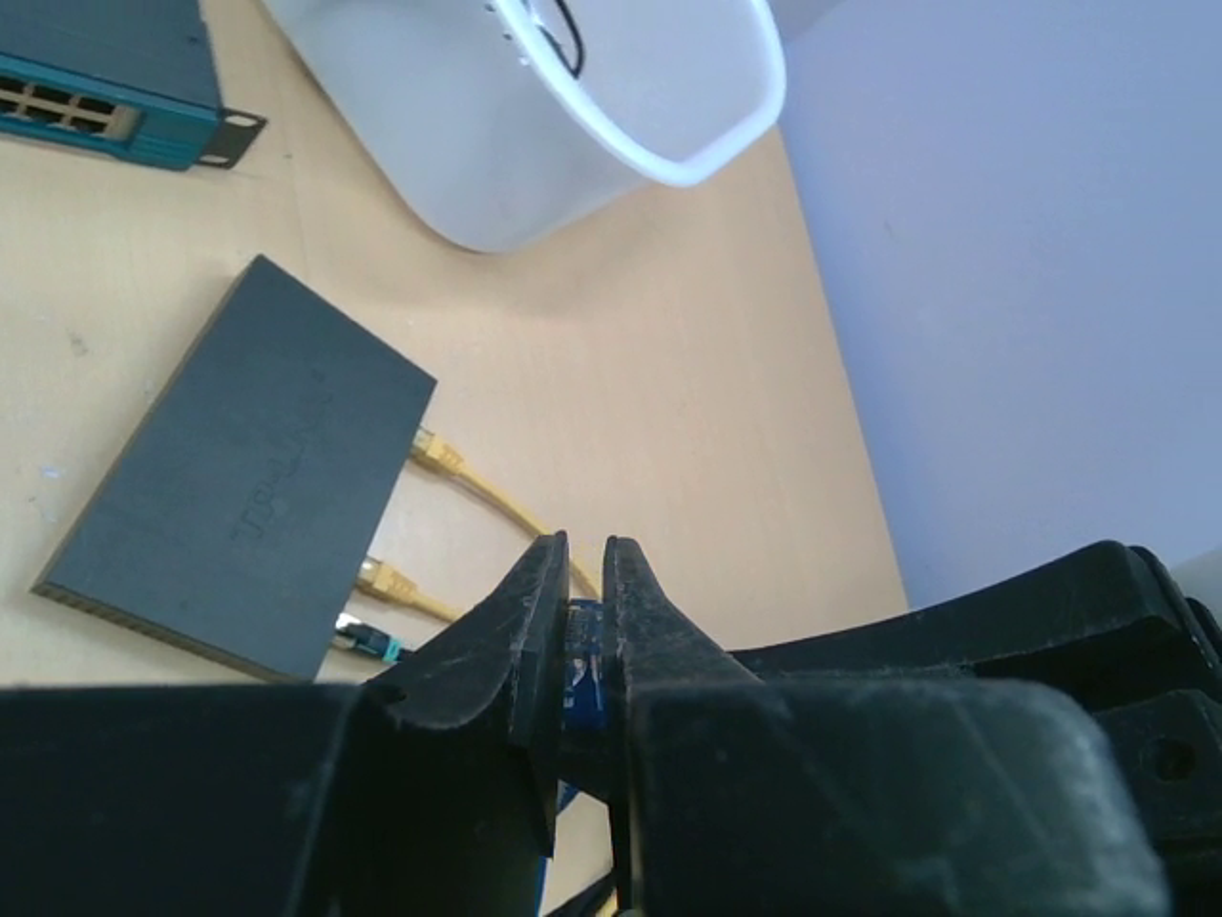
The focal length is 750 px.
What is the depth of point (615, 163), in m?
0.343
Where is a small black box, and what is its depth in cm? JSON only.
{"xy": [222, 535], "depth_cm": 28.0}
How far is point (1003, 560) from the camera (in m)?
0.729
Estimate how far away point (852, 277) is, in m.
0.818
